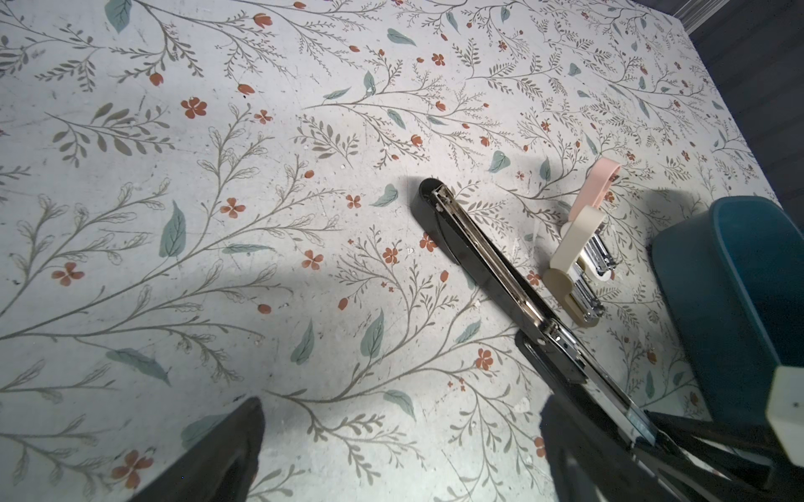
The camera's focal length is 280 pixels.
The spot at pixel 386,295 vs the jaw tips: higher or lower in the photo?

higher

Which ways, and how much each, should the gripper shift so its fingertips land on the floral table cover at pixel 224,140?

0.127 m left, 0.063 m up, 0.157 m forward

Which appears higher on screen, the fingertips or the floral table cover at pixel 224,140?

the floral table cover at pixel 224,140

